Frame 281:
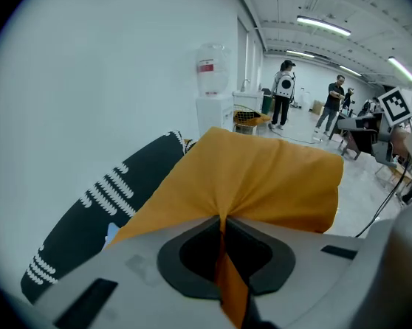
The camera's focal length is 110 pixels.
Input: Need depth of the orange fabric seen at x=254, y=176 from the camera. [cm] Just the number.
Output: 14.1
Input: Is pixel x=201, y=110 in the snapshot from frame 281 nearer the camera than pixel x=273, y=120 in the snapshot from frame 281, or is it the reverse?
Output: pixel x=201, y=110 in the snapshot from frame 281
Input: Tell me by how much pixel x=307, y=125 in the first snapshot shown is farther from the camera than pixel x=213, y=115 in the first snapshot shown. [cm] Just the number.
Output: 144.5
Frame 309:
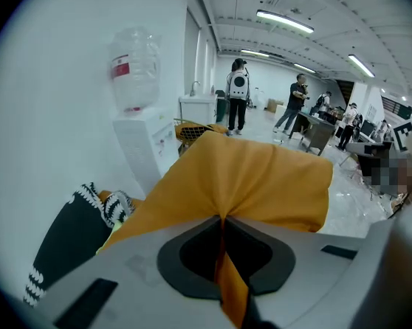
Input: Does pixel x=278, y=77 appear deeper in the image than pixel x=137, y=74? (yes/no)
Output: Yes
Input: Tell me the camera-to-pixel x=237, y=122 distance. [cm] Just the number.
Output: 228.5
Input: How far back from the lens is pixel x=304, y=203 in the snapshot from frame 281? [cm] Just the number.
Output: 10.9
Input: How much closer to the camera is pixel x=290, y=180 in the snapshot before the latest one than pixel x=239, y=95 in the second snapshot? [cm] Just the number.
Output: 156.8
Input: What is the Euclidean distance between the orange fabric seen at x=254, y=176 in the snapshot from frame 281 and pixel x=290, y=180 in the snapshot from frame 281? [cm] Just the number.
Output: 5.2
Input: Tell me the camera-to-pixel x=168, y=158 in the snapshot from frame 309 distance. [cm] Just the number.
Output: 82.5
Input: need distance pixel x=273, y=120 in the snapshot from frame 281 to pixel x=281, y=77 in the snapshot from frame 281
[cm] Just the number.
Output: 94.8
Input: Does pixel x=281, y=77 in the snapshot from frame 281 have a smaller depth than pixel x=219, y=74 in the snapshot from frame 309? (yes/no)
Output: Yes
